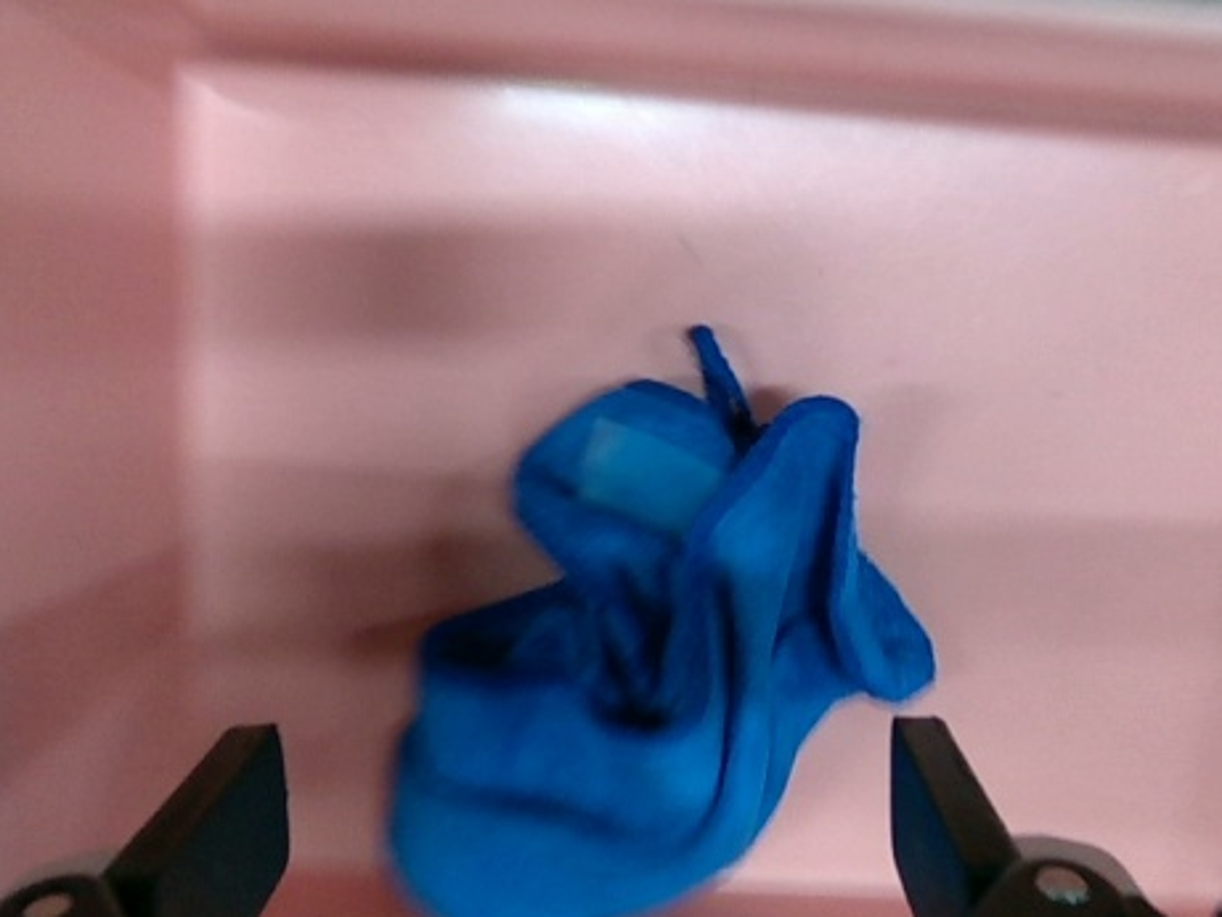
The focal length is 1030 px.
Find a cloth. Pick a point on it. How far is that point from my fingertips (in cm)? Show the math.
Where the fingertips would meet: at (588, 738), depth ≈ 16.4 cm
Cloth: at (664, 669), depth ≈ 23.7 cm
Forward = object depth - fingertip depth = 23.7 - 16.4 = 7.3 cm
Right of the fingertips ≈ 1.3 cm
Down from the fingertips ≈ 1.1 cm
Straight-line distance = √(forward² + right² + down²) = √(7.3² + 1.3² + 1.1²) = 7.5 cm
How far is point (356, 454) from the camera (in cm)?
25.5
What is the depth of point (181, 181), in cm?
24.0
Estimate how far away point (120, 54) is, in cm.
21.9
